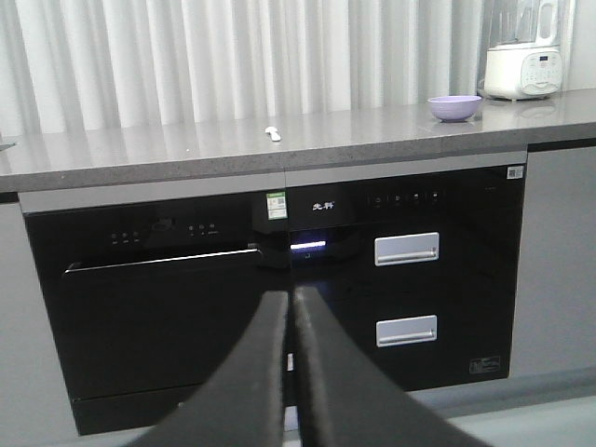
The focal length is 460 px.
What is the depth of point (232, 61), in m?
1.596
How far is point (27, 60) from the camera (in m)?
1.522
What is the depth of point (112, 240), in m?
1.058
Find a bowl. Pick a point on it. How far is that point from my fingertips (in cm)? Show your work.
Where the fingertips would meet: at (288, 318), depth ≈ 12.0 cm
Bowl: at (452, 109), depth ≈ 118.0 cm
Ahead = object depth − fingertip depth = 118.0 − 12.0 = 106.0 cm
Right of the fingertips ≈ 41.8 cm
Down from the fingertips ≈ -26.8 cm
Total distance = √(ahead² + right² + down²) = √(106.0² + 41.8² + (-26.8)²) = 117.1 cm
